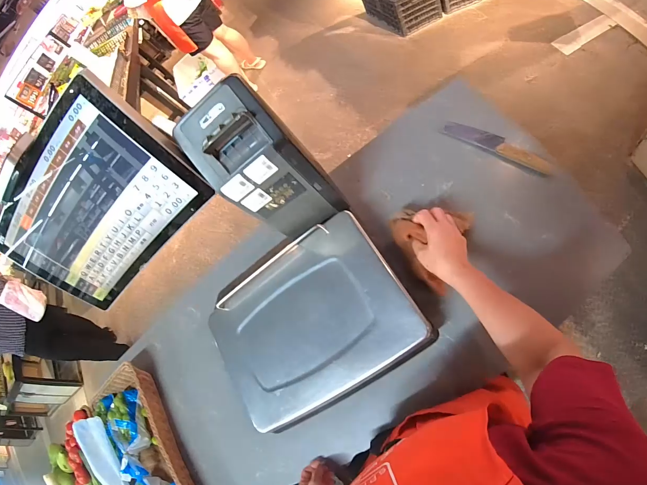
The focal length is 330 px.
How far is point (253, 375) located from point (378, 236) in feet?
1.131

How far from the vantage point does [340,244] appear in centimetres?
54.9

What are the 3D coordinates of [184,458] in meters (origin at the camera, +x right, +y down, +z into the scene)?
(-0.375, 0.563, 0.653)

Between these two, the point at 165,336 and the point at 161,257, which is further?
the point at 161,257

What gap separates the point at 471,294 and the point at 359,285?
176 mm

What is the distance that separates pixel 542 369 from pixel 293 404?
1.246ft

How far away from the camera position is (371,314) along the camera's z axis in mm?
488

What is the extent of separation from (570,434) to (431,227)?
0.371 metres

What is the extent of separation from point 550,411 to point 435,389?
0.321 m

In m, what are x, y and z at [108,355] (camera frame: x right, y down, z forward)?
(-1.077, 0.553, 1.276)

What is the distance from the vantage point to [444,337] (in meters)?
0.519

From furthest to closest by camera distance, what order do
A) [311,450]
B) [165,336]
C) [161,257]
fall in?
[161,257] → [165,336] → [311,450]

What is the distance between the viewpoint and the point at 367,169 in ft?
2.238

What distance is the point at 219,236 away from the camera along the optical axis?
5.724ft

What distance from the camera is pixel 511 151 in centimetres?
55.8

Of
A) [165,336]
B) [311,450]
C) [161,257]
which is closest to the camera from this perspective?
[311,450]

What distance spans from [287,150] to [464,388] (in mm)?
482

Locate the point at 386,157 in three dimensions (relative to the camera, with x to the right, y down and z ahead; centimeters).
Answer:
(13.5, -18.5, 67.8)

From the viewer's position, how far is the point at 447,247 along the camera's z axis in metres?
0.460

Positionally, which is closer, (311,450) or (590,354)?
(311,450)

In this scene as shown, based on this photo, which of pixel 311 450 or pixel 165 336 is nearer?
pixel 311 450

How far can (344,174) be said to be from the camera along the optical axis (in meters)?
0.695

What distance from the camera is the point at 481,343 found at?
49.4 cm
